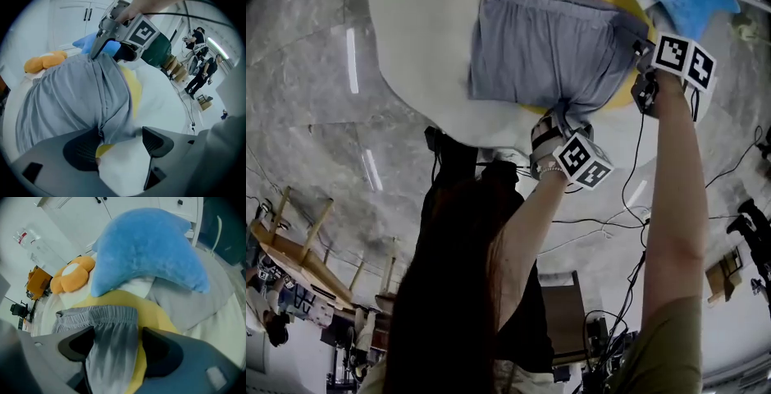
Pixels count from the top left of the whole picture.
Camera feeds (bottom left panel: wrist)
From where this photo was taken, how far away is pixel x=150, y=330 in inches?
Approximately 3.0 inches.

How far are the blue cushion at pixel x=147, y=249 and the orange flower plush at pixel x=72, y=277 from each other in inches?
It comes to 11.5 inches.

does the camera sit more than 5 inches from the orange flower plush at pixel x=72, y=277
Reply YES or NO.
YES.

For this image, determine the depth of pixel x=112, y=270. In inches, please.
The depth is 4.9 inches.

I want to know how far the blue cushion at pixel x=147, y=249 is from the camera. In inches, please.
It's roughly 3.5 inches from the lens.

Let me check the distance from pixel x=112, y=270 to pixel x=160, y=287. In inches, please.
Somewhere around 4.5 inches.

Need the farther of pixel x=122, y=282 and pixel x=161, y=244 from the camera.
Pixel x=122, y=282 is farther.

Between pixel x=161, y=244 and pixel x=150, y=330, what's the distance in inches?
approx 4.7 inches

